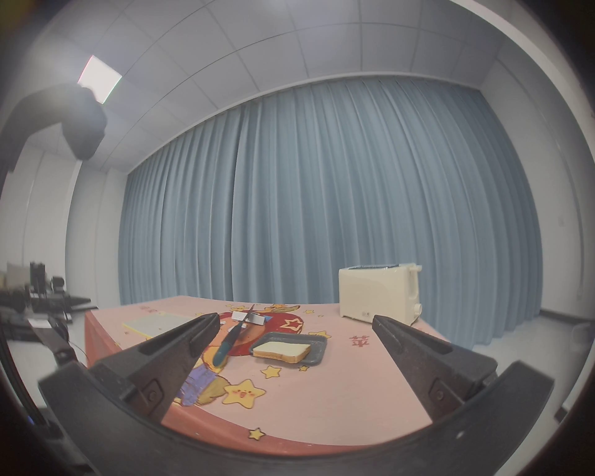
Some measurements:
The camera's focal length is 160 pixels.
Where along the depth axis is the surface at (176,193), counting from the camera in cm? 169 centimeters.
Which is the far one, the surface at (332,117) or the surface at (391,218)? The surface at (332,117).
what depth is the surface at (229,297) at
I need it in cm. 129 centimeters.
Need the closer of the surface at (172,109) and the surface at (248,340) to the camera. The surface at (248,340).
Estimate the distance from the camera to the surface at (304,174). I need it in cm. 127 centimeters.
